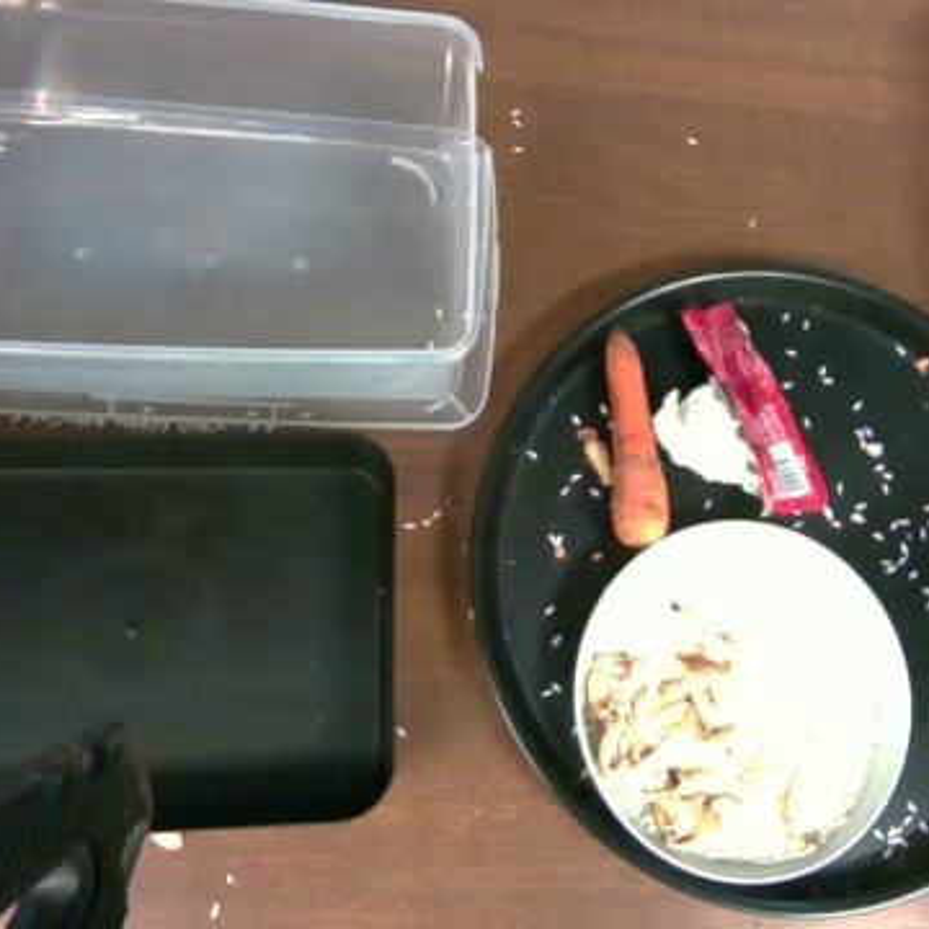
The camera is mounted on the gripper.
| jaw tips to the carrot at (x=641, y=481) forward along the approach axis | 33 centimetres |
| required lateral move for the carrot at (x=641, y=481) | right |
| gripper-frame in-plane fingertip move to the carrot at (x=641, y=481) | right by 4 centimetres and down by 14 centimetres |
